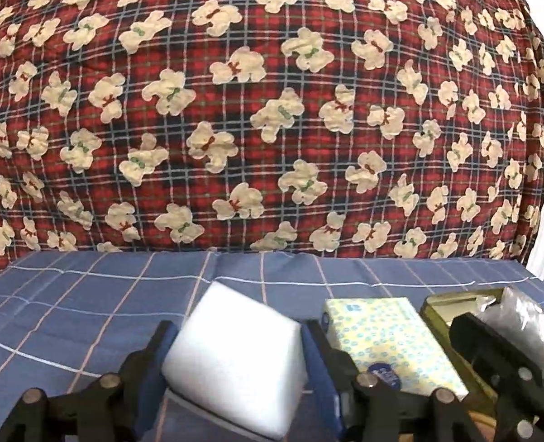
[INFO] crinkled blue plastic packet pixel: can't see any crinkled blue plastic packet
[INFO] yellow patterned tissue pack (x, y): (387, 340)
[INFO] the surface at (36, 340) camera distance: 0.188 m
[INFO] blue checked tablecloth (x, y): (42, 309)
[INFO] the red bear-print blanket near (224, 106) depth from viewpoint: 0.363 m
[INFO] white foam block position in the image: (235, 363)
